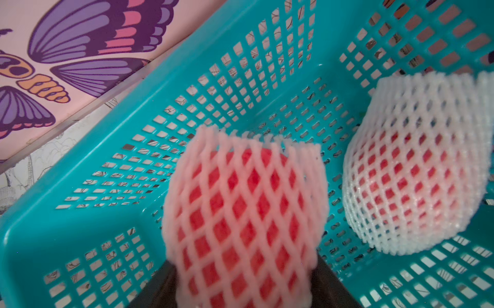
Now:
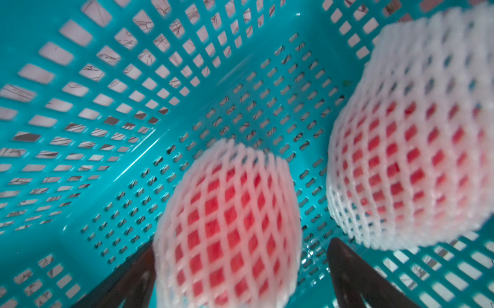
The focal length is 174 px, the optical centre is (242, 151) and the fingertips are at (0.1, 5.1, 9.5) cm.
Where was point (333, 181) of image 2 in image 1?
[346, 190]
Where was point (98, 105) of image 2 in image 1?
[168, 128]
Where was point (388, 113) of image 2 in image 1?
[393, 140]
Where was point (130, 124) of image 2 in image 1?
[183, 142]
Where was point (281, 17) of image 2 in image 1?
[307, 67]
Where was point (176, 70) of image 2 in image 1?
[218, 106]
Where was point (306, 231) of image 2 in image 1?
[326, 236]
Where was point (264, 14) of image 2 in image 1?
[294, 66]
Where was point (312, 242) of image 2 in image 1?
[331, 247]
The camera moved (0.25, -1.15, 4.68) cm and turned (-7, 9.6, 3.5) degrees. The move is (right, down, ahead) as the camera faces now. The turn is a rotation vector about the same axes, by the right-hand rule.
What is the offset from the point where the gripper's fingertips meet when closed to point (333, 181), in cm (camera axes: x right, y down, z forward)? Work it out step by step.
Match in image 1: (346, 190)
Lens distortion: small
Without the rotation = (346, 190) rotated by (7, -9.6, -3.5) degrees = (310, 161)
Disparity in x = 310 - 333 = -23 px
Pixels from centre = 310 - 242 = 68 px
Depth = (focal length * move right - pixels from centre * move ahead) / disparity = (174 * 0.25 - 68 * 4.68) / (-23) = (43.5 - 318.24) / (-23) = -274.74 / (-23) = 11.9 cm
Right of the camera ~ 6.2 cm
Down from the camera ~ 1.9 cm
Offset = (right, down, depth) - fingertips = (6.2, 1.9, 11.9) - (0.1, 5.1, 9.5) = (6.1, -3.2, 2.4) cm
Between the fingers? no
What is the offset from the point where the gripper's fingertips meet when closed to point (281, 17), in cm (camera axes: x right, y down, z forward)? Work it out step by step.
Match in image 1: (307, 67)
Lens distortion: small
Without the rotation = (307, 67) rotated by (7, -9.6, -3.5) degrees = (273, 41)
Disparity in y = 41 - 17 = 24 px
Pixels from centre = 41 - 151 = -110 px
Depth = (focal length * move down - pixels from centre * move ahead) / disparity = (174 * (-1.15) - (-110) * 4.68) / 24 = (-200.1 - (-514.8)) / 24 = 314.7 / 24 = 13.1 cm
Right of the camera ~ 3.0 cm
Down from the camera ~ -9.4 cm
Offset = (right, down, depth) - fingertips = (3.0, -9.4, 13.1) - (0.1, 5.1, 9.5) = (2.9, -14.5, 3.6) cm
Between the fingers? no
